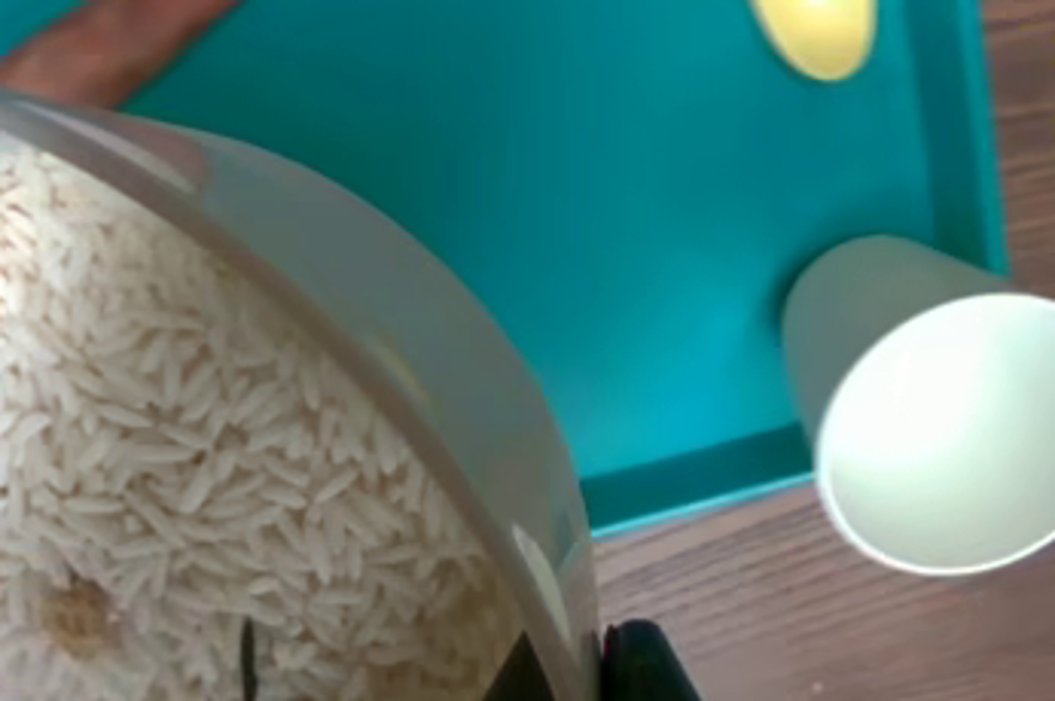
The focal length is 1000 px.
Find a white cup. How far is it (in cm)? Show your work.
Location: (962, 382)
Endpoints: (879, 558), (996, 279)
Span in pixels = sqrt((996 - 879)**2 + (558 - 279)**2) = 303 px
Real span ~ 7.6 cm
Distance from the camera = focal length * real span / span in pixels = 1000 * 7.6 / 303 = 25.1 cm
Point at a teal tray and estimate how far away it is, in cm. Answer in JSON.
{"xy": [507, 62], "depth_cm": 28.3}
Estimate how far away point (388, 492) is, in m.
0.107
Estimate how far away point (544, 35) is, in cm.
28.1
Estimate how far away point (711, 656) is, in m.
0.370
